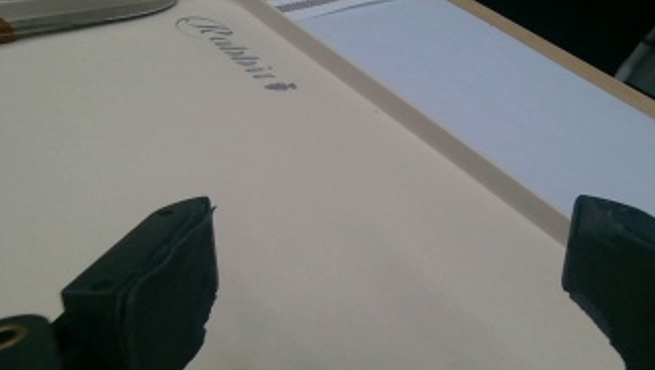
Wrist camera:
Give me the direct distance from the tray at pixel (329,197) to the knife at pixel (40,26).
Answer:
approx. 0.200 meters
0.12 meters: is the knife at pixel (40,26) farther than that from the camera? Reply YES or NO.
Answer:
YES
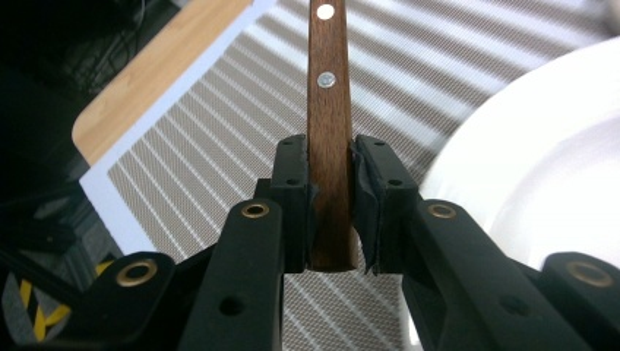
Give me the direct distance from the point at (379,75) to the handle at pixel (328,138).
Answer:
approx. 0.112 meters
0.18 meters: is the handle at pixel (328,138) farther than that from the camera? Reply YES or NO.
Answer:
NO
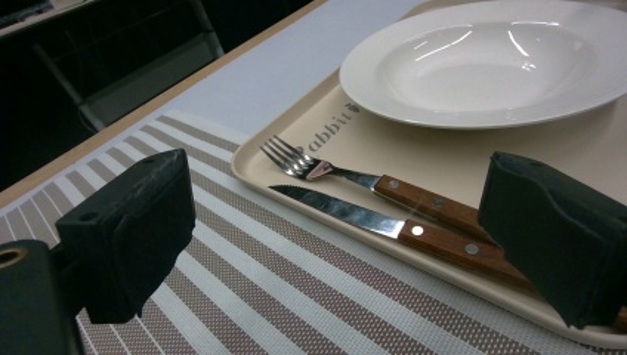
Give me the direct distance from the tray at pixel (333,136) to the point at (441,290).
Answer:
approx. 0.154 meters
0.5 meters: is the tray at pixel (333,136) farther than that from the camera? Reply YES or NO.
Answer:
NO
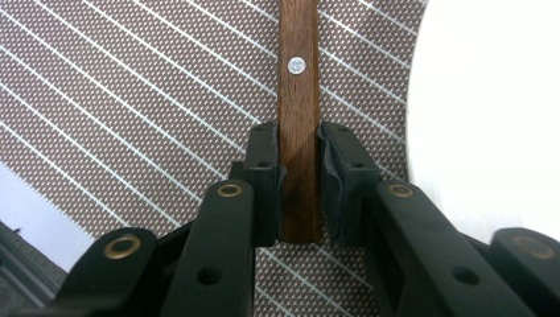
Give me the direct distance from the brown wooden handle at pixel (299,93) to the point at (316,25).
Answer:
approx. 0.030 meters
0.15 meters: is the brown wooden handle at pixel (299,93) farther than that from the camera? Reply YES or NO.
Answer:
NO
